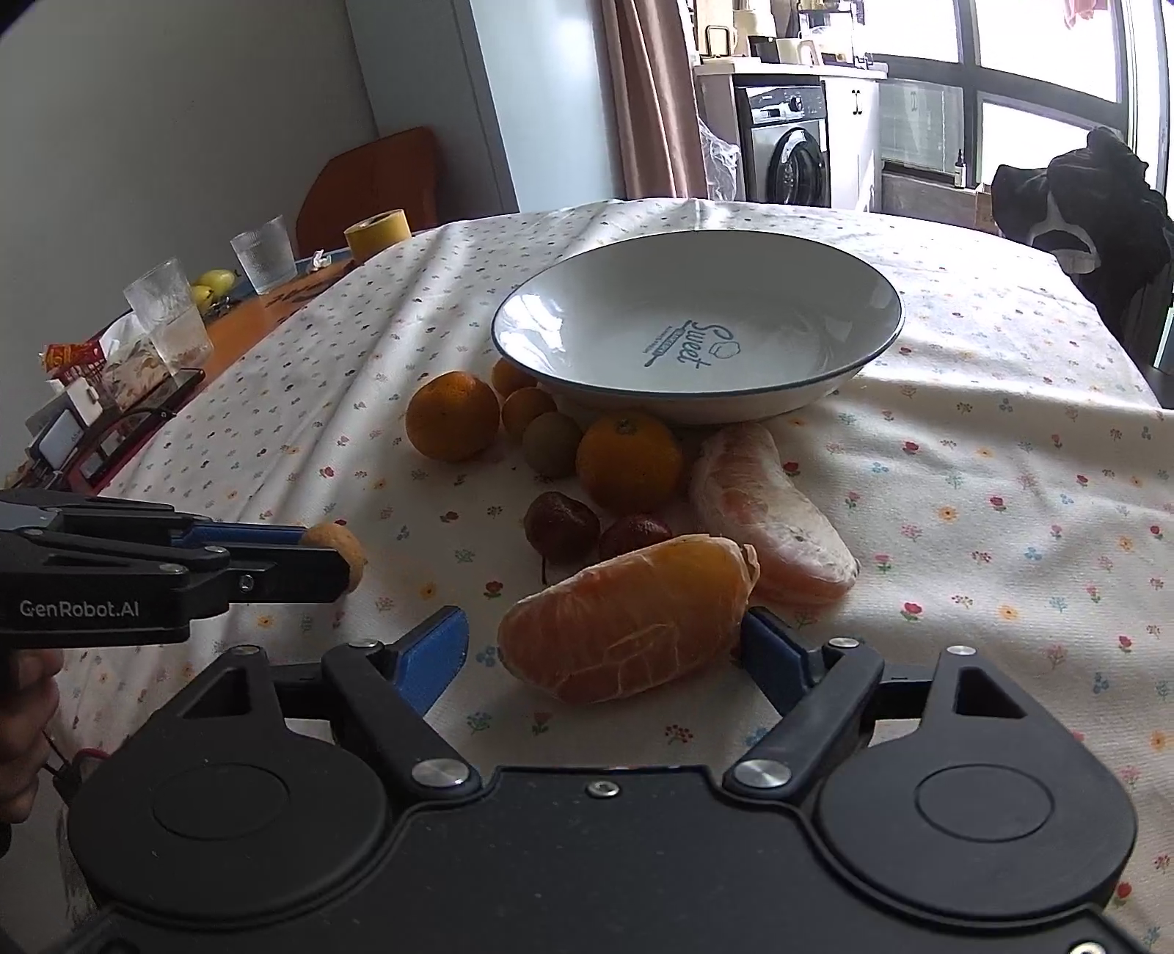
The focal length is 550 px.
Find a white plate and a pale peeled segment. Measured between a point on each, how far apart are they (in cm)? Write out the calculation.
White plate: at (711, 326), depth ≈ 29.6 cm
Pale peeled segment: at (646, 617), depth ≈ 14.3 cm
Gap in the image plane ≈ 13.4 cm
Depth gap = 29.6 - 14.3 = 15.3 cm
Total distance = √(gap in the image plane² + depth gap²) = √(13.4² + 15.3²) = 20.3 cm
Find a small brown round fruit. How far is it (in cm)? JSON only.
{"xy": [344, 544], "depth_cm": 17.7}
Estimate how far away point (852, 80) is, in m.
1.69
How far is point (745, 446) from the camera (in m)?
0.20
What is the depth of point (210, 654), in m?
0.18
